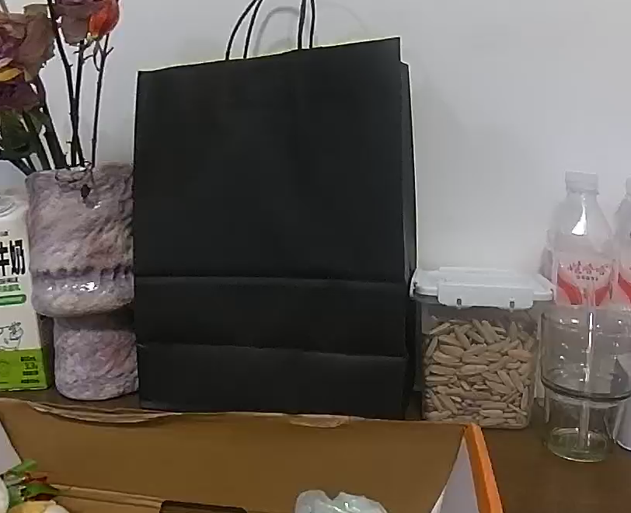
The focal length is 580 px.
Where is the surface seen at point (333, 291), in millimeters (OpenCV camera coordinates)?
(15, 30, 486)

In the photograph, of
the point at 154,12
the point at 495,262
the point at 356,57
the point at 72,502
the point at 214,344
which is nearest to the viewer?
the point at 72,502

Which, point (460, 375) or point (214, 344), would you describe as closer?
point (460, 375)

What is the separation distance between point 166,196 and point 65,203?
0.107 m

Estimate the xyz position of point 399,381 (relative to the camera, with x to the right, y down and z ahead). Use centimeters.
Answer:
(7.1, 10.3, 47.4)

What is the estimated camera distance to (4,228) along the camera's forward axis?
59.0 centimetres

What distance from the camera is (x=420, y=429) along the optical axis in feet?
1.017

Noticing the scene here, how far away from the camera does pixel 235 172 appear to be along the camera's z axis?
505 mm

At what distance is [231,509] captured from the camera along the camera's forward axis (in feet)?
1.100

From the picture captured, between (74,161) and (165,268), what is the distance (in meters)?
0.148

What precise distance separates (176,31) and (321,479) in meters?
0.518

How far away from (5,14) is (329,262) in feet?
1.203

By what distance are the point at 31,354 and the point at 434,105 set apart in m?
0.513

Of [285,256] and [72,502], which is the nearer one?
[72,502]

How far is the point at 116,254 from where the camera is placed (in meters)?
0.554

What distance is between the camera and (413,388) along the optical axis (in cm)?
50.1

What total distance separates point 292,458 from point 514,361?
0.746 ft

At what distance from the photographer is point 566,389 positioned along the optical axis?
1.371 ft

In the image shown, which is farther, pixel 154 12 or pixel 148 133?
pixel 154 12

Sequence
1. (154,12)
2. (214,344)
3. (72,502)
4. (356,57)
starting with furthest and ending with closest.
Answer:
(154,12)
(214,344)
(356,57)
(72,502)

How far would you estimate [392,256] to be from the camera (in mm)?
468

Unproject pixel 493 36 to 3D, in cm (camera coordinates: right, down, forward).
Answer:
(17.5, -23.1, 54.0)

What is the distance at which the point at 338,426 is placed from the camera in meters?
0.319
